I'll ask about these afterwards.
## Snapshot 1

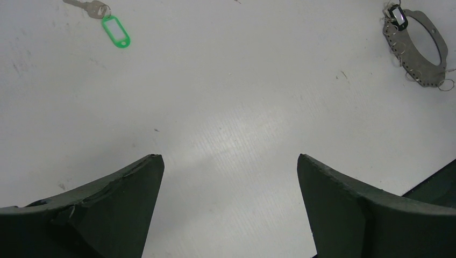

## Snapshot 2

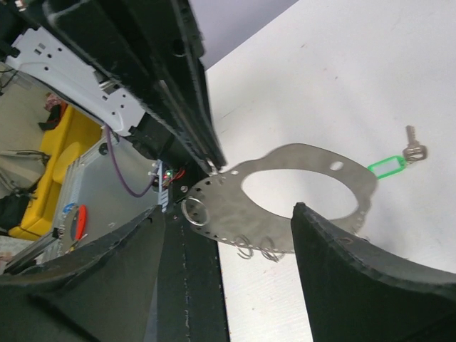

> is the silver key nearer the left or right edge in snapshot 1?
Left
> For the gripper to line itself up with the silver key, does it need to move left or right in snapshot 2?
Right
